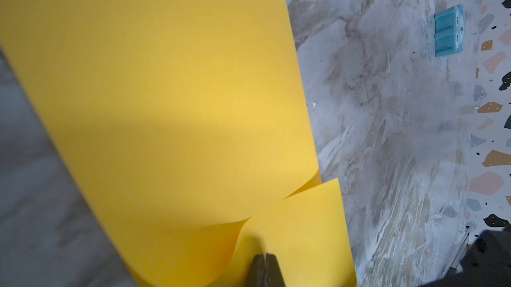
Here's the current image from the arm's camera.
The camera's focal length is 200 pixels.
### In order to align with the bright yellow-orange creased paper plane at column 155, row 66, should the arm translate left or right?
Left.

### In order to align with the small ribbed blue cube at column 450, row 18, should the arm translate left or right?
Right.

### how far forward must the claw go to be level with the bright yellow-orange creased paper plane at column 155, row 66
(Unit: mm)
10 mm.

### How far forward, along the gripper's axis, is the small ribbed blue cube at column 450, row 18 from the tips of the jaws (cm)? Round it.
22 cm.

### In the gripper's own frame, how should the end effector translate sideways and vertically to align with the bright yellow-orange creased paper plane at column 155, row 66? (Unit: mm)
Left: 36 mm, then up: 84 mm.

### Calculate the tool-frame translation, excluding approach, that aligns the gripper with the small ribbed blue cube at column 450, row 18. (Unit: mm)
Right: 226 mm, then up: 122 mm.

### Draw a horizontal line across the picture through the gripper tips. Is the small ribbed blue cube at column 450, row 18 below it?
No.

